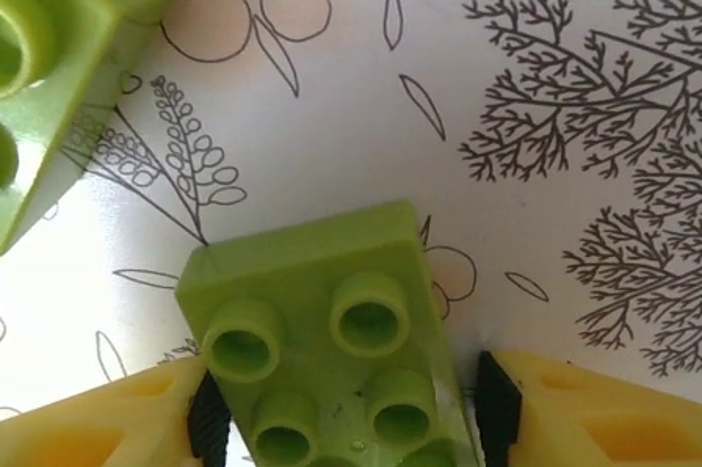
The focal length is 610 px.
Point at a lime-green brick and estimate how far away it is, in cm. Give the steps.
Pixel: (315, 323)
Endpoints: (234, 415), (451, 358)
Size in the image = sqrt((451 - 234)^2 + (415 - 358)^2) = 224 px
Real size: about 3.1 cm
Distance from the camera = focal length * real size / size in the image = 610 * 3.1 / 224 = 8.4 cm
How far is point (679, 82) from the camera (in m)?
0.07
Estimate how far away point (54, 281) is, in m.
0.09
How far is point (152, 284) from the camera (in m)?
0.09
